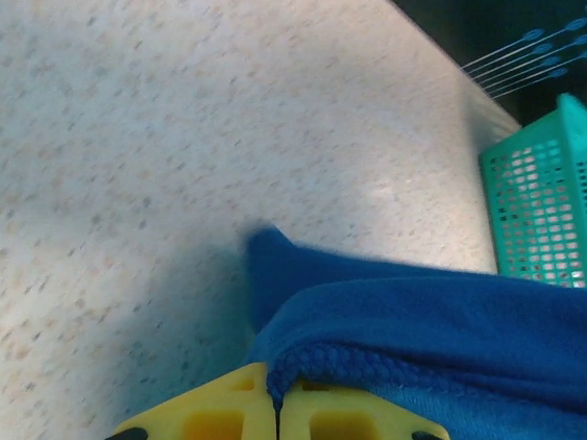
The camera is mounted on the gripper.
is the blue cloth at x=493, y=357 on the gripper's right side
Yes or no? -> Yes.
